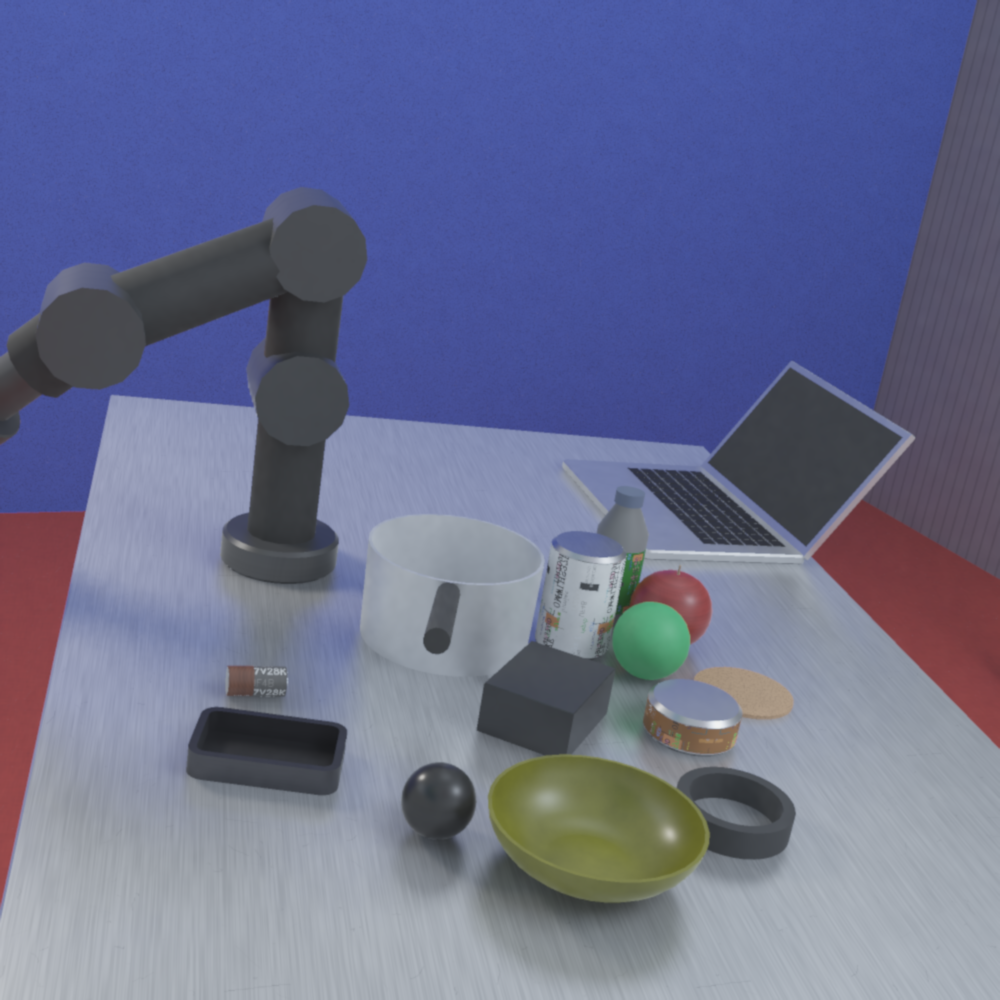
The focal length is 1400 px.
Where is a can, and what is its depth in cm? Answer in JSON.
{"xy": [692, 717], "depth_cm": 121.9}
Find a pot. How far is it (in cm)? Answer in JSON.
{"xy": [480, 607], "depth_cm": 127.8}
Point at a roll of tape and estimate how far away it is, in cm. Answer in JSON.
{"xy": [748, 795], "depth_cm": 116.1}
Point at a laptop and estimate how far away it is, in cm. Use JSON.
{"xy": [760, 478], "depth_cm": 186.5}
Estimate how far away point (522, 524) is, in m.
1.698
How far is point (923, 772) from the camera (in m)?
1.263
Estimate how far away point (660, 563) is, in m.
1.647
